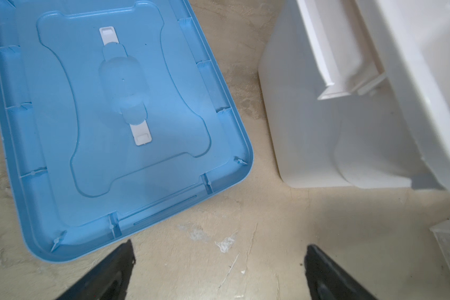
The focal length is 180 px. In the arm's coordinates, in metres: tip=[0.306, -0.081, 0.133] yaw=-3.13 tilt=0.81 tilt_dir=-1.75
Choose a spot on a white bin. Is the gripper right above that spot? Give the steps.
White bin: pixel (370, 70)
Where the gripper would land: (196, 236)
Error right in the image ≈ 0.074 m
Error up in the image ≈ 0.087 m
Image right, in the arm's axes = (cos(yaw), sin(yaw)) = (cos(-3.13), sin(-3.13)) = (-1.000, -0.012)
Image up, in the arm's axes = (-sin(yaw), cos(yaw)) = (0.012, -1.000)
Move = error right × image right + error up × image up = 0.074 × (-1.000, -0.012) + 0.087 × (0.012, -1.000) = (-0.073, -0.088) m
Target = tip + move = (0.306, -0.081) + (-0.073, -0.088) = (0.233, -0.169) m
Distance to move = √((-0.073)² + (-0.088)²) = 0.114 m
Lined up (within 0.02 m)? 0.114 ≥ 0.02, so no
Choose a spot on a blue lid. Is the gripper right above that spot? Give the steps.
Blue lid: pixel (125, 137)
Where the gripper would land: (196, 236)
Error right in the image ≈ -0.088 m
Error up in the image ≈ 0.104 m
Image right, in the arm's axes = (cos(yaw), sin(yaw)) = (cos(-3.13), sin(-3.13)) = (-1.000, -0.012)
Image up, in the arm's axes = (-sin(yaw), cos(yaw)) = (0.012, -1.000)
Move = error right × image right + error up × image up = -0.088 × (-1.000, -0.012) + 0.104 × (0.012, -1.000) = (0.089, -0.103) m
Target = tip + move = (0.306, -0.081) + (0.089, -0.103) = (0.395, -0.184) m
Distance to move = √(0.089² + (-0.103)²) = 0.136 m
Lined up (within 0.02 m)? 0.136 ≥ 0.02, so no
